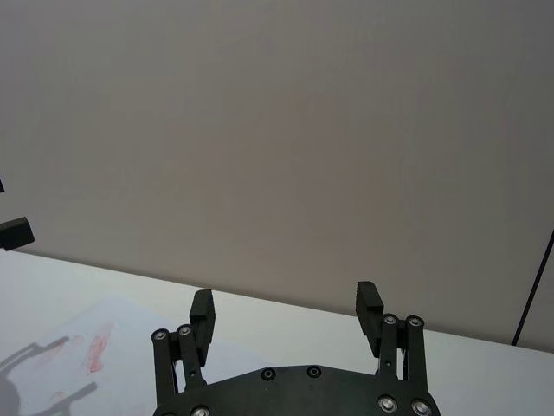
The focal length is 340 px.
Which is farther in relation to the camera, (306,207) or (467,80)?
(306,207)

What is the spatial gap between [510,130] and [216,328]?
0.375m

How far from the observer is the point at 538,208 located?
1.115ft

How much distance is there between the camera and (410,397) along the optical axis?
9.3cm

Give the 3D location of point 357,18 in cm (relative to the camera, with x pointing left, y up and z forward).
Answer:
(-7.3, 17.5, 31.2)

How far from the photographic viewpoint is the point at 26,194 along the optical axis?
501 millimetres

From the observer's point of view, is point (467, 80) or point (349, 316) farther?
point (349, 316)

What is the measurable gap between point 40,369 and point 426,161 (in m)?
0.450

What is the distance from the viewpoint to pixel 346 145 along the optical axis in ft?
1.185

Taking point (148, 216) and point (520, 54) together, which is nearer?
point (520, 54)

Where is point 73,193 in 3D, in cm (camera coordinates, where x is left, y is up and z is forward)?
(29.2, 2.0, 47.9)

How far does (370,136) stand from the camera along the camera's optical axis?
352mm

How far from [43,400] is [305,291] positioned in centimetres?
29.7

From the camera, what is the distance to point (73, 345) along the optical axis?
1.223 ft

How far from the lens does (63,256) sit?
0.529 meters

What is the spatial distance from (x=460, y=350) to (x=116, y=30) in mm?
529

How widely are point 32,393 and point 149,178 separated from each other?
0.253 m

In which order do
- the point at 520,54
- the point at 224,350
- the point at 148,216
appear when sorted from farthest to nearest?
the point at 148,216, the point at 224,350, the point at 520,54

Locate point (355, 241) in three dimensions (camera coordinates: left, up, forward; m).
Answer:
(-0.091, -0.040, 0.404)

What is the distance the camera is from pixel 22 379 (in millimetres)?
336

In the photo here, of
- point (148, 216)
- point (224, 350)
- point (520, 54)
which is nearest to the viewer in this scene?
point (520, 54)

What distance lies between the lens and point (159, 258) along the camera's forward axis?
1.596ft

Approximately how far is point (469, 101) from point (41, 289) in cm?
55.9
